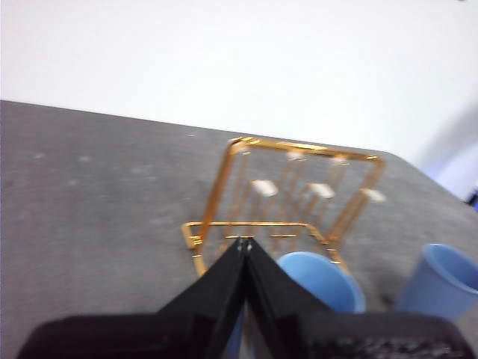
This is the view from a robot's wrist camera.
If I'm looking through this camera, how far away is the light blue ribbed cup at <441, 288>?
[A] 398 millimeters
[B] 185 millimeters
Answer:
A
Vertically, in the gripper's view, how far is the light blue ribbed cup at <441, 288> from the jaws' center line?
[A] down by 186 millimeters
[B] up by 186 millimeters
Answer:
A
How much lateral travel brings the tool tip in line with the light blue ribbed cup at <441, 288>?
[A] left by 229 millimeters
[B] right by 229 millimeters
Answer:
B
